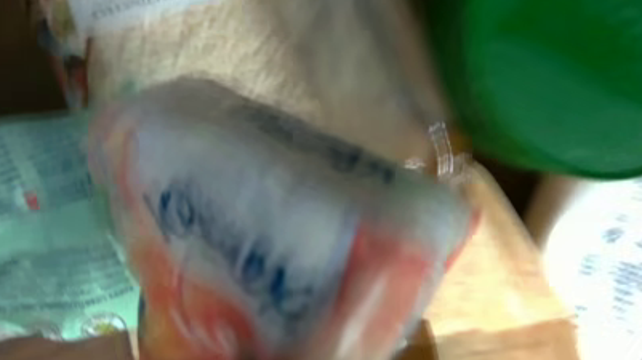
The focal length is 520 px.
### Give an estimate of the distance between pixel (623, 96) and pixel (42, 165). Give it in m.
0.146 m

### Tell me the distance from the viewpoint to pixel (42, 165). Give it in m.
0.146 m

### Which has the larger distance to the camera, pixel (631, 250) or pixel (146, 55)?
Pixel (631, 250)

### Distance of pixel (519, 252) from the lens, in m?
0.160 m

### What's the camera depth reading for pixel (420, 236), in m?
0.076 m

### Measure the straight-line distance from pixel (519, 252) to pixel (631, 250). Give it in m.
0.044 m

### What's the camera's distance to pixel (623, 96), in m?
0.107 m

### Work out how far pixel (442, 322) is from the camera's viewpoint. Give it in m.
0.174 m

